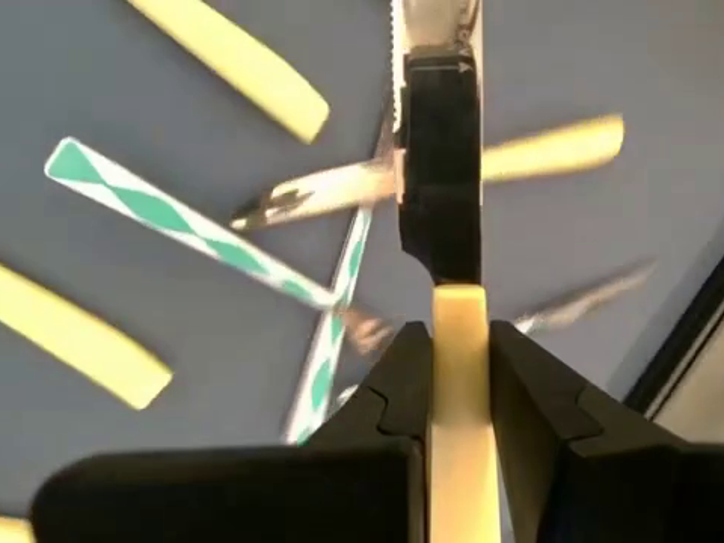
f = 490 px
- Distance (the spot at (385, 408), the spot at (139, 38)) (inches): 7.1
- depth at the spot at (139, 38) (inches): 7.4
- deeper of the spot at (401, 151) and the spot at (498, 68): spot at (498, 68)
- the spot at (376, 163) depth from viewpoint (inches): 9.1
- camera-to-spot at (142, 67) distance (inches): 7.5
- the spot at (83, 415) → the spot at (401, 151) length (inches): 7.6
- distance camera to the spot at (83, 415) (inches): 8.5
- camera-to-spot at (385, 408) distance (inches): 2.7
